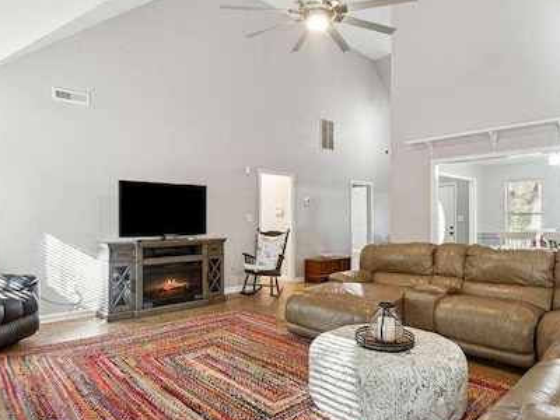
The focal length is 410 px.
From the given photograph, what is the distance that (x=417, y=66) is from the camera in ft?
18.7

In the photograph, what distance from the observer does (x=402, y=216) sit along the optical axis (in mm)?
5789

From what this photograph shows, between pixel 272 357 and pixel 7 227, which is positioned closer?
pixel 272 357

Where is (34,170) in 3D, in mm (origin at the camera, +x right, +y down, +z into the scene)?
(-2792, -452, 4778)

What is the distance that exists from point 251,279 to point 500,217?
5.31m

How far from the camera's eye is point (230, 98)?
6636 millimetres

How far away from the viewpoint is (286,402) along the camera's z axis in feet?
8.47

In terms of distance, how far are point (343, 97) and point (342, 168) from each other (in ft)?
4.97

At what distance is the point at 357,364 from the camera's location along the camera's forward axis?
2.25 metres

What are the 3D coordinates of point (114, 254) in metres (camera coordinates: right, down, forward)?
(-1.95, 0.53, 4.90)

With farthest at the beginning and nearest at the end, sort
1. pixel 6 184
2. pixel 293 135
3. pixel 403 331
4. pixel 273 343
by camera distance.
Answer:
pixel 293 135 > pixel 6 184 > pixel 273 343 > pixel 403 331

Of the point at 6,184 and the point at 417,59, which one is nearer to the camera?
the point at 6,184

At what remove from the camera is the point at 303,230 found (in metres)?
7.71

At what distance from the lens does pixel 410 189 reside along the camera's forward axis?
5.71 metres

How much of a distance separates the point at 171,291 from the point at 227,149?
2.43m

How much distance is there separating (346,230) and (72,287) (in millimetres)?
5307

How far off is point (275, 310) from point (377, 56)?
6581 millimetres

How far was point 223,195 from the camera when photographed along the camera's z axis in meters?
6.54

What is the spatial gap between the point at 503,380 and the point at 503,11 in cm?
429

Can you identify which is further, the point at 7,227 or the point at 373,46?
the point at 373,46

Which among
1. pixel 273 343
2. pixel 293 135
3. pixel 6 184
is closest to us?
pixel 273 343

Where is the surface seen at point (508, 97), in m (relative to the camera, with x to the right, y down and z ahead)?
(2.75, -1.35, 4.76)

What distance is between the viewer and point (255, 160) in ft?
22.9
